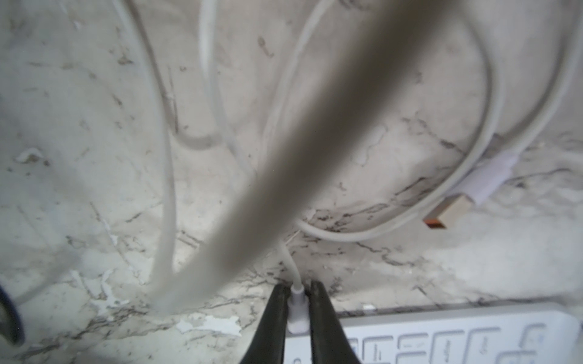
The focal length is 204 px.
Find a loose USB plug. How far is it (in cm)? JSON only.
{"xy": [439, 214], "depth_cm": 8.2}
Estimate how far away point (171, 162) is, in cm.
7.9
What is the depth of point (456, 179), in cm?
8.0
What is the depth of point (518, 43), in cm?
6.7
